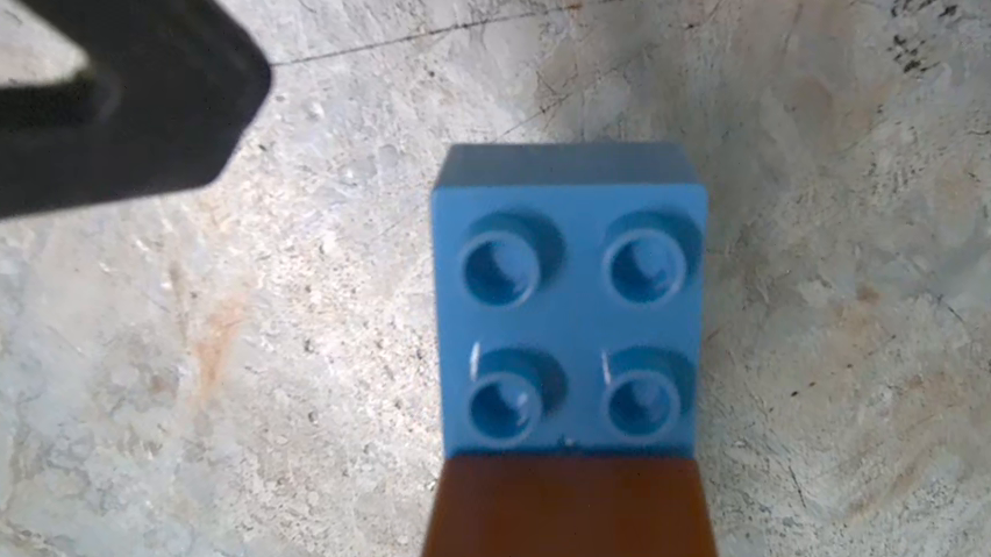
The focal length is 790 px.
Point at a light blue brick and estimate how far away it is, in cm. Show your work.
Location: (565, 230)
Endpoints: (437, 299), (701, 298)
Apparent span = sqrt((701 - 437)**2 + (299 - 298)**2) = 264 px
Physical span ~ 3.0 cm
Distance from the camera = focal length * physical span / apparent span = 790 * 3.0 / 264 = 9.0 cm
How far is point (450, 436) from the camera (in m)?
0.096
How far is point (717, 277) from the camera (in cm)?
17.7
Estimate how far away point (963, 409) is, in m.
0.193
